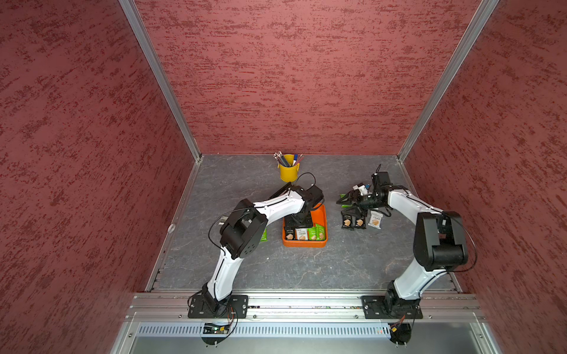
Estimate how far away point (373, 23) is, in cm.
75.9
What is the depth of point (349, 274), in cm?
83.4
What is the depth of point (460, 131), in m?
0.850
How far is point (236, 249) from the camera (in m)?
0.533
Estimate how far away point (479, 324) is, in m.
0.729
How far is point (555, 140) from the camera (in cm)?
54.5
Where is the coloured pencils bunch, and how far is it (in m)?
(278, 156), 0.991 m
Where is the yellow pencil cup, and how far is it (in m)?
(288, 173), 1.074 m
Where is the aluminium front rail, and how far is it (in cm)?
(465, 308), 77.0 cm
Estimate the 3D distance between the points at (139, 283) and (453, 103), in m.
1.438
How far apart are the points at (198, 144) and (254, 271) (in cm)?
77.1
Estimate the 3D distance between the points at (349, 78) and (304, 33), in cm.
26.6
